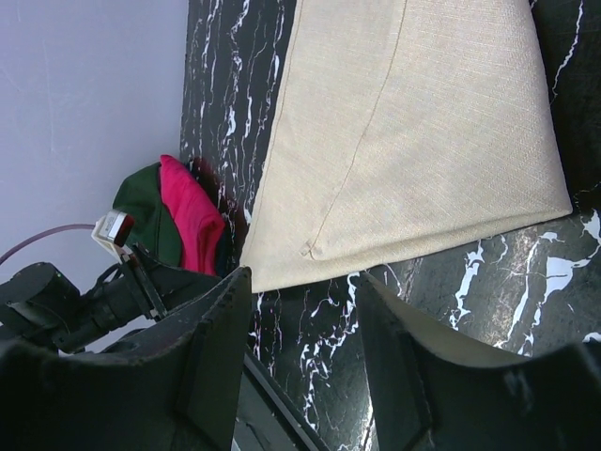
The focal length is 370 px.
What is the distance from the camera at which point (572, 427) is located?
0.108ft

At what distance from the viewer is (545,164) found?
17.6 centimetres

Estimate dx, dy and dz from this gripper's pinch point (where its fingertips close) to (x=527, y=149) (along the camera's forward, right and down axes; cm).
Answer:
(3.4, 11.4, -5.9)

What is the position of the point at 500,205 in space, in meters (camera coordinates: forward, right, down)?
(0.191, 0.103, -0.013)

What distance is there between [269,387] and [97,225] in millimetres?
303

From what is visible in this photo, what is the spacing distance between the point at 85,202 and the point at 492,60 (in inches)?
29.49

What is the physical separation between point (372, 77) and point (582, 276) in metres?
0.203

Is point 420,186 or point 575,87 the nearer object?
point 575,87

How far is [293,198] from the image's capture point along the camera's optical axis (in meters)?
0.396

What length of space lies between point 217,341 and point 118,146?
74.3cm

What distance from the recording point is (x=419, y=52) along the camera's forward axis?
10.12 inches

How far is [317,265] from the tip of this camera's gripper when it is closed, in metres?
0.212

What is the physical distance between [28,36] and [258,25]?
0.427 meters

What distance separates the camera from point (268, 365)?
46.6 cm

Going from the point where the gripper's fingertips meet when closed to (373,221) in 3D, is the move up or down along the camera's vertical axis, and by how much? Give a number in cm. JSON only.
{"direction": "up", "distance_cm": 2.6}

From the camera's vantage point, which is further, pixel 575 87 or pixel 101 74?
pixel 101 74

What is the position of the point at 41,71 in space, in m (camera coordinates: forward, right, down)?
(0.619, -0.447, -0.268)

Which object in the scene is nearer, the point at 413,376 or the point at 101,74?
the point at 413,376

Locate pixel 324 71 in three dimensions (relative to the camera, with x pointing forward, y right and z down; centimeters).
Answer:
(34.5, 1.9, -14.8)

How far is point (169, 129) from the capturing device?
29.99 inches

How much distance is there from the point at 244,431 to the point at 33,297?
1.068 ft

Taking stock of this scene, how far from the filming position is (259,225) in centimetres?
46.1

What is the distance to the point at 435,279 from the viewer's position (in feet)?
0.845

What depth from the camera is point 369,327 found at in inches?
4.48

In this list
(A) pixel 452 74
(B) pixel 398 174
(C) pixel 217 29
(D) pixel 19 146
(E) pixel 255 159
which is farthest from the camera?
(D) pixel 19 146

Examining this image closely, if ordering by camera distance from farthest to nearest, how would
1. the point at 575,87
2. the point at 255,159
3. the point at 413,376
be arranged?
1. the point at 255,159
2. the point at 575,87
3. the point at 413,376

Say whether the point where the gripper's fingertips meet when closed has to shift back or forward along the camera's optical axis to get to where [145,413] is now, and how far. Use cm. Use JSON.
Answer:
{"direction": "back", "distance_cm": 9.3}
